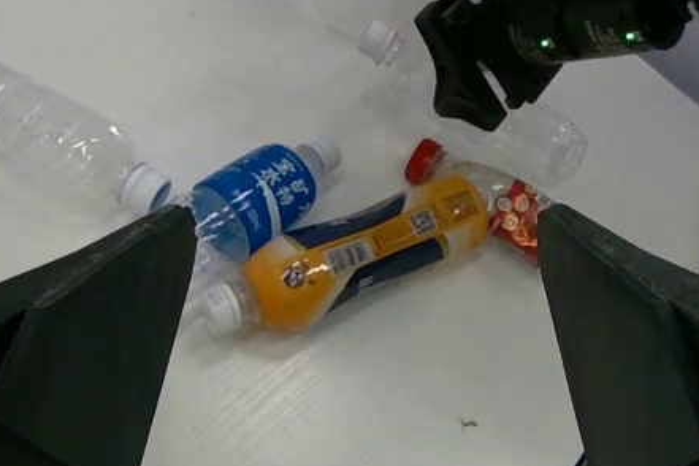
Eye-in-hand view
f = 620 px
Query: camera to the orange bottle near x=316, y=268 distance pls
Reply in plain English.
Result: About 40.1 cm.
Query: How far off are the gripper fingertips from the blue label near x=270, y=189? Reply in plain English.
Result: About 28.6 cm.
Query: How far across, left or right, is the orange bottle near x=316, y=268 from the jaws? Reply in plain English.
Result: Approximately 4.1 cm to the left.
